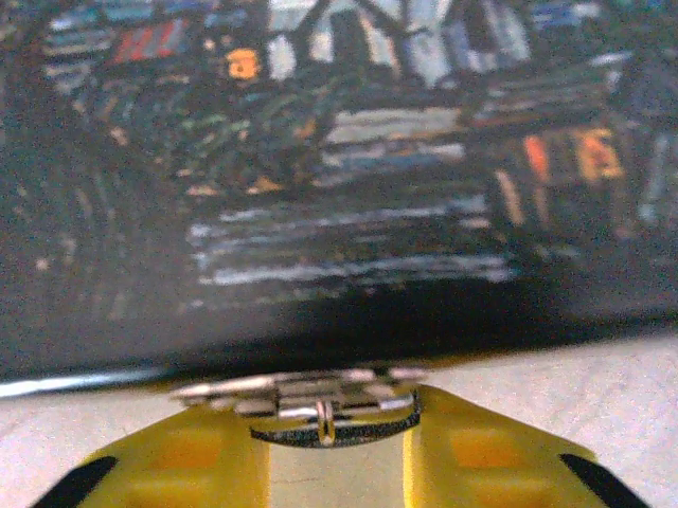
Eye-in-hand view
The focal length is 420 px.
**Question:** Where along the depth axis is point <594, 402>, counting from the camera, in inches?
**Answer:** About 4.2in.

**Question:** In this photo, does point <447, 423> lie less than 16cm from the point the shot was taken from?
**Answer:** Yes

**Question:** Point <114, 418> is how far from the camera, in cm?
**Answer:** The depth is 11.2cm.

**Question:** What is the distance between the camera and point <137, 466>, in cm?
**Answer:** It's roughly 6.0cm from the lens.

